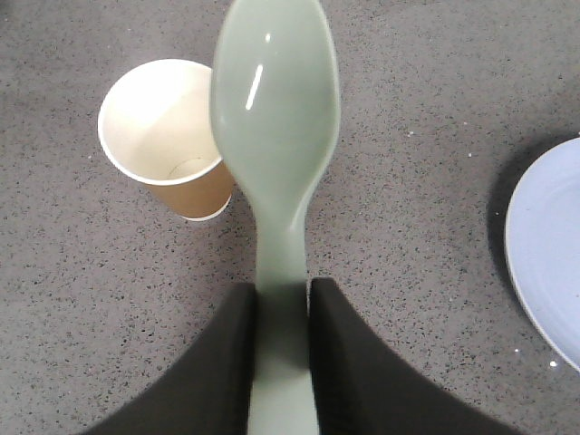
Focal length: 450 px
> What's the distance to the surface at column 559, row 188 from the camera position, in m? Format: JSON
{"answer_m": 0.391}
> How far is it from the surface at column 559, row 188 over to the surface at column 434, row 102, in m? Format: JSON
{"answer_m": 0.133}
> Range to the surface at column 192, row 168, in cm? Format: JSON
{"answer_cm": 39.1}
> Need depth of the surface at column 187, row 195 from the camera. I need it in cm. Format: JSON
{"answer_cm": 29.2}
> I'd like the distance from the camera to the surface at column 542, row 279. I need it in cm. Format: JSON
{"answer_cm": 36.1}
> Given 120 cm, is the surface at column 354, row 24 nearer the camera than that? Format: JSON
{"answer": true}
